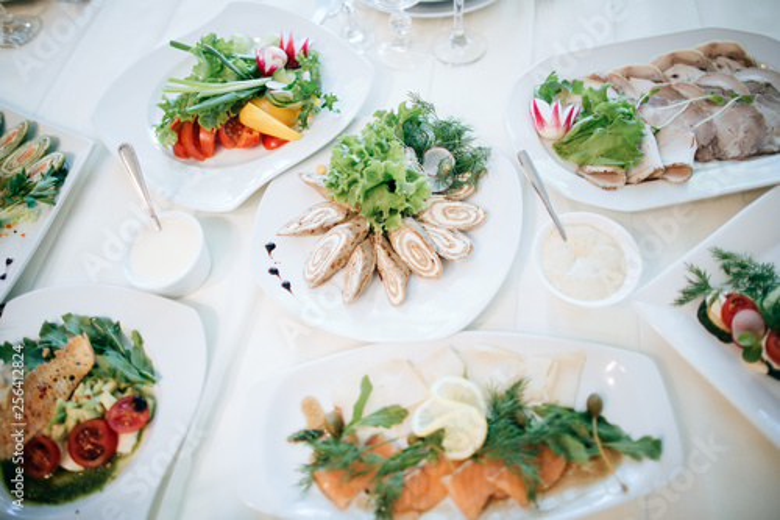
Query: For this image, is the camera closer to the serving spoon at [538, 188] or not, when compared with the salad greens pile at [236, 85]? Answer yes or no.
Result: Yes.
Query: For this image, is the camera closer to point [464, 41] or not, when compared with the white ceramic dish at [317, 380]? Answer yes or no.
Result: No.
Query: For this image, is the camera closer to the white round plate at [373, 302] or not, when compared with point [239, 91]? Answer yes or no.
Result: Yes.
